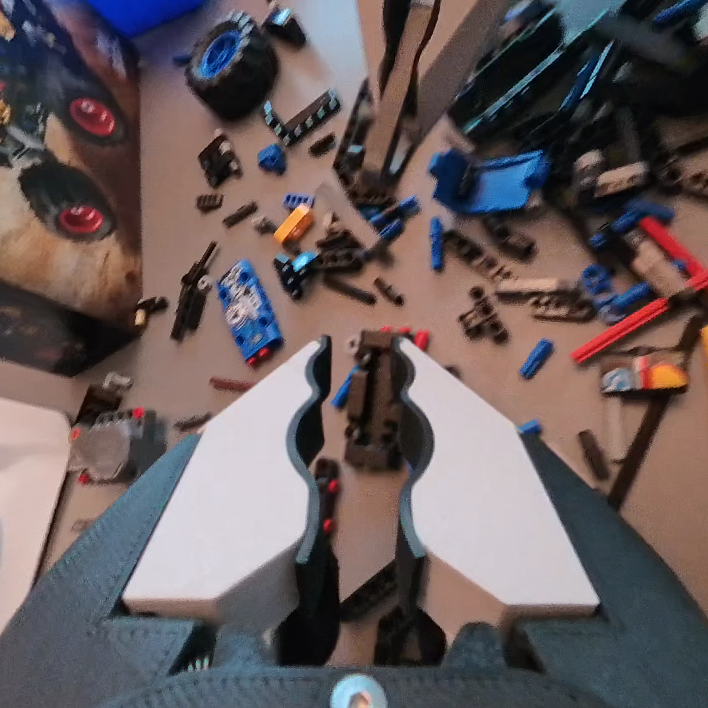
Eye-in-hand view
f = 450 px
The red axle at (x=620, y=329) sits 151 millimeters from the camera.
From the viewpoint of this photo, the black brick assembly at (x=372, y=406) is 187 millimeters away.
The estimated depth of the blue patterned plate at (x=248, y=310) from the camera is 236 millimeters.
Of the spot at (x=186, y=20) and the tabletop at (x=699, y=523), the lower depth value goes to the tabletop at (x=699, y=523).
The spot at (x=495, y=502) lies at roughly 76 millimeters from the camera.
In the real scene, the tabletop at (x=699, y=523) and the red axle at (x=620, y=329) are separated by 64 millimeters, point to point.
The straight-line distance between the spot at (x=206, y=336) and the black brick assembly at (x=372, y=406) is 118 millimeters.
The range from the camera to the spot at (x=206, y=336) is 257 millimeters.
